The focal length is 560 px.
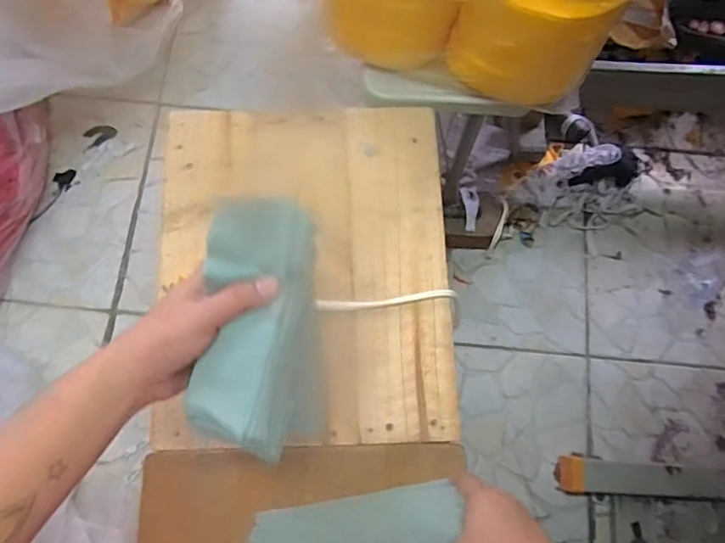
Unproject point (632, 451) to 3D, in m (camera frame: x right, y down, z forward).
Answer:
(0.463, 0.309, 0.961)

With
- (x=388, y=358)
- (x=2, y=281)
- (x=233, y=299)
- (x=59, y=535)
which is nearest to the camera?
(x=233, y=299)

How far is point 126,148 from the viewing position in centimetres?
109.7

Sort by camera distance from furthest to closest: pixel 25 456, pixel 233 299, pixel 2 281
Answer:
1. pixel 2 281
2. pixel 233 299
3. pixel 25 456

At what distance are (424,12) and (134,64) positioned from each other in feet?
2.360

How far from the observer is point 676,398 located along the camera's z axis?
97.8cm

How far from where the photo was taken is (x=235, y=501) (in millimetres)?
522

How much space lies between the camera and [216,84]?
1152mm

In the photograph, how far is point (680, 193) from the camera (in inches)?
42.68

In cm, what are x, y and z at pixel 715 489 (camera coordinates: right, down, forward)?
(55.3, 34.3, 88.0)

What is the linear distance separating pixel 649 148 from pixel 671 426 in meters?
0.532

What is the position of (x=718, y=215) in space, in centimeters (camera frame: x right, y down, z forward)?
(68.6, -10.9, 108.1)

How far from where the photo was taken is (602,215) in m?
1.053

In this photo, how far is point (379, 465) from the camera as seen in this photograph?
0.538m

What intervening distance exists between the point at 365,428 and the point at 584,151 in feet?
2.614

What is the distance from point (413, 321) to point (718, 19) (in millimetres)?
886

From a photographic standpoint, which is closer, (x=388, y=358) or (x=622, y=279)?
(x=388, y=358)

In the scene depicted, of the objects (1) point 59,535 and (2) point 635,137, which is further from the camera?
(2) point 635,137

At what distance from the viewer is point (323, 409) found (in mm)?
546

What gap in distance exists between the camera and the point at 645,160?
1096 millimetres

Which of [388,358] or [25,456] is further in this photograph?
[388,358]

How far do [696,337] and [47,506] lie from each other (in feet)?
3.384

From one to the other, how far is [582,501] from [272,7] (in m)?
1.128
